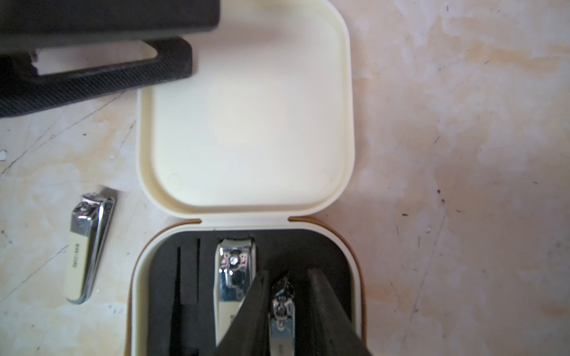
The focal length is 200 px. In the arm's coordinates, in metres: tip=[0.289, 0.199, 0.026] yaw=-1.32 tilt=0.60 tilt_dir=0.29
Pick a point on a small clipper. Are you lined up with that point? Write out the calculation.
Small clipper: at (282, 307)
Going straight down, the gripper lands at: (286, 287)
Gap right in the image ≈ -0.001 m
Gap up in the image ≈ -0.009 m
Image right, in the arm's axes = (cos(yaw), sin(yaw)) = (cos(-1.32), sin(-1.32)) = (0.248, -0.969)
Image up, in the arm's axes = (-sin(yaw), cos(yaw)) = (0.969, 0.248)
Move = gap right × image right + gap up × image up = -0.001 × (0.248, -0.969) + (-0.009) × (0.969, 0.248) = (-0.009, -0.001) m
New position = tip + move = (0.289, 0.199) + (-0.009, -0.001) = (0.280, 0.198) m
Distance to move = √((-0.009)² + (-0.001)²) = 0.009 m
Lined up (within 0.02 m)? 0.009 < 0.02, so yes
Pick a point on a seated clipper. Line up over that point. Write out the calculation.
Seated clipper: at (235, 270)
Going straight down, the gripper lands at: (286, 287)
Gap right in the image ≈ -0.025 m
Gap up in the image ≈ 0.007 m
Image right, in the arm's axes = (cos(yaw), sin(yaw)) = (cos(-1.32), sin(-1.32)) = (0.248, -0.969)
Image up, in the arm's axes = (-sin(yaw), cos(yaw)) = (0.969, 0.248)
Move = gap right × image right + gap up × image up = -0.025 × (0.248, -0.969) + 0.007 × (0.969, 0.248) = (0.001, 0.026) m
New position = tip + move = (0.289, 0.199) + (0.001, 0.026) = (0.290, 0.225) m
Distance to move = √(0.001² + 0.026²) = 0.026 m
Lined up to begin with (within 0.02 m)? 0.026 ≥ 0.02, so no
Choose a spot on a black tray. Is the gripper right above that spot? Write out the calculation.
Black tray: at (164, 278)
Going straight down, the gripper lands at: (286, 287)
Gap right in the image ≈ -0.065 m
Gap up in the image ≈ 0.001 m
Image right, in the arm's axes = (cos(yaw), sin(yaw)) = (cos(-1.32), sin(-1.32)) = (0.248, -0.969)
Image up, in the arm's axes = (-sin(yaw), cos(yaw)) = (0.969, 0.248)
Move = gap right × image right + gap up × image up = -0.065 × (0.248, -0.969) + 0.001 × (0.969, 0.248) = (-0.015, 0.063) m
New position = tip + move = (0.289, 0.199) + (-0.015, 0.063) = (0.274, 0.262) m
Distance to move = √((-0.015)² + 0.063²) = 0.065 m
Lined up (within 0.02 m)? 0.065 ≥ 0.02, so no
